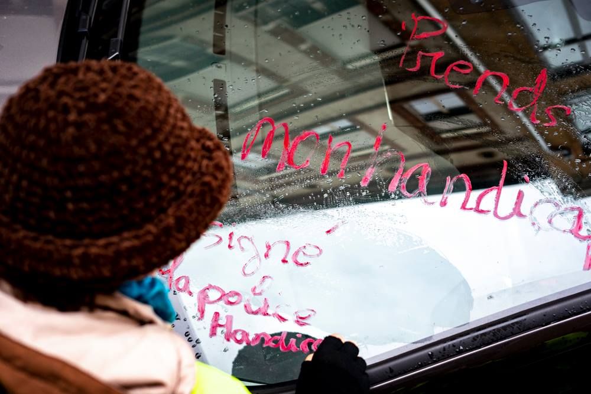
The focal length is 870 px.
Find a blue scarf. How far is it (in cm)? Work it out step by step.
Location: (151, 296)
Opposite edges: (128, 280), (176, 313)
Apparent span = sqrt((176 - 128)^2 + (313 - 280)^2) = 58 px
True span ≈ 7.8 cm
Distance = focal length * true span / apparent span = 870 * 7.8 / 58 = 117.0 cm
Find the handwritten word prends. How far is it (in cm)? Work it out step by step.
Location: (483, 77)
Opposite edges: (402, 29), (569, 114)
Apparent span = sqrt((569 - 402)^2 + (114 - 29)^2) = 187 px
True span ≈ 38.7 cm
Distance = focal length * true span / apparent span = 870 * 38.7 / 187 = 180.0 cm
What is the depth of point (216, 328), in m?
1.819
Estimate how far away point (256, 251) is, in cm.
183.4
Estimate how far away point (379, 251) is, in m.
1.781
